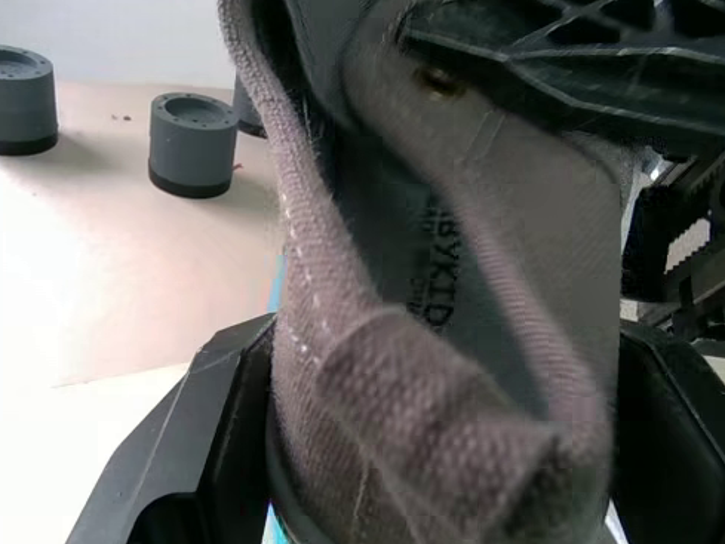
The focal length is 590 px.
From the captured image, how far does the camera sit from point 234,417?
2.70 inches

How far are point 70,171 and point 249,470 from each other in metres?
0.39

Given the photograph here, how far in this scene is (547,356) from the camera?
6.6 centimetres

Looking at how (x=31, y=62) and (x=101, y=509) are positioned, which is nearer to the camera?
(x=101, y=509)

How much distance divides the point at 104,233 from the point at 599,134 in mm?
326

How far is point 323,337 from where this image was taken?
0.198 feet

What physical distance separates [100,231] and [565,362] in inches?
13.44

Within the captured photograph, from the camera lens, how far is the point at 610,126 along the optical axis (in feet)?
0.28

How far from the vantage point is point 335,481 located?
6.5 cm

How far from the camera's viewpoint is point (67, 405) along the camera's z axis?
0.821ft

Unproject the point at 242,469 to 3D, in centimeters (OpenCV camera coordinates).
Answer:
(-1.4, 2.4, 6.9)

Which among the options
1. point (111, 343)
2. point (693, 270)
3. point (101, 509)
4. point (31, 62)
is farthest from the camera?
point (31, 62)

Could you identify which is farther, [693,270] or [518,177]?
[693,270]

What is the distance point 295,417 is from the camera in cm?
6.8

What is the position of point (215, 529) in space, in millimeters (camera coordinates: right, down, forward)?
(-16, 28, 63)

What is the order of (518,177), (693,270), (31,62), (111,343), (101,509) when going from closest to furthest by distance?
1. (101,509)
2. (518,177)
3. (693,270)
4. (111,343)
5. (31,62)

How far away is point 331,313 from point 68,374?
9.62 inches

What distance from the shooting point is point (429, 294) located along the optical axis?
7.6 centimetres

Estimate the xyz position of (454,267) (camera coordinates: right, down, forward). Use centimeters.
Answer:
(1.2, -0.1, 7.7)

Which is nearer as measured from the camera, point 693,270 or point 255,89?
point 255,89

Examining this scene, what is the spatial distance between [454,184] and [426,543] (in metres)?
0.04

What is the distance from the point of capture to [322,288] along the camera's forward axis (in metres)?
0.06

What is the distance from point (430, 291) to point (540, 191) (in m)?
0.02
